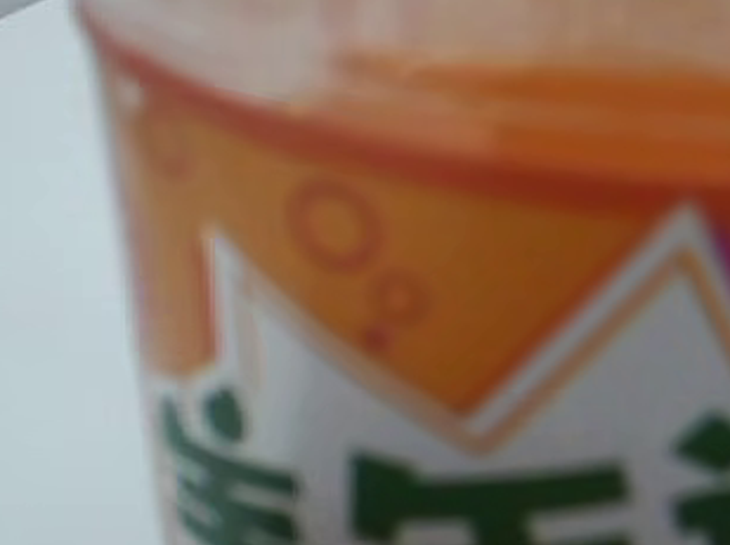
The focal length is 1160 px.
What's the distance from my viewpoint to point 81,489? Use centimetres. roughly 24.6 centimetres
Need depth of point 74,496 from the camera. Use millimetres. roughly 245 millimetres
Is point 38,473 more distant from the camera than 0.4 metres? no
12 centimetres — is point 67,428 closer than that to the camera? no
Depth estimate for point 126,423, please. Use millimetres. roughly 263 millimetres
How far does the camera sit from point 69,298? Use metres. roughly 0.305 metres
